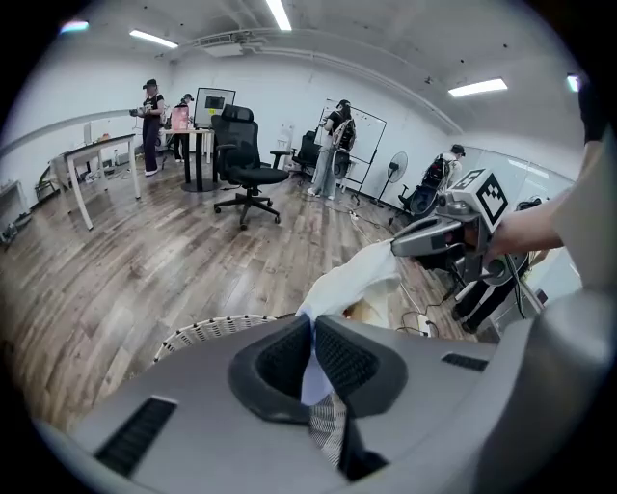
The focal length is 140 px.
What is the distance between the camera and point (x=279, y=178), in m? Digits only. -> 1.160
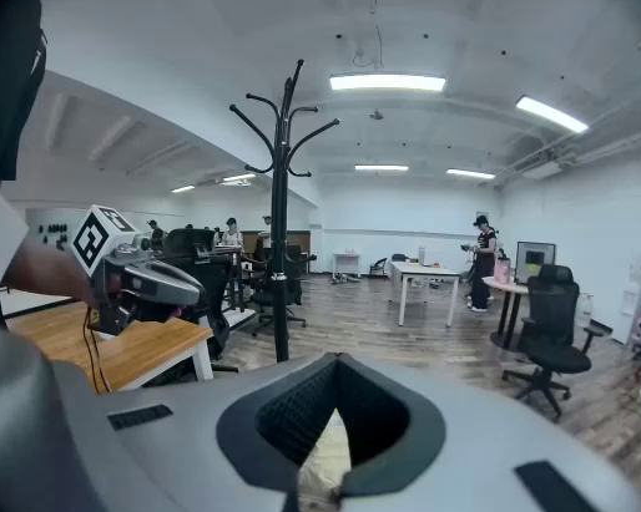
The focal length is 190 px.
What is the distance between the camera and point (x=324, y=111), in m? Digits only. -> 2.783
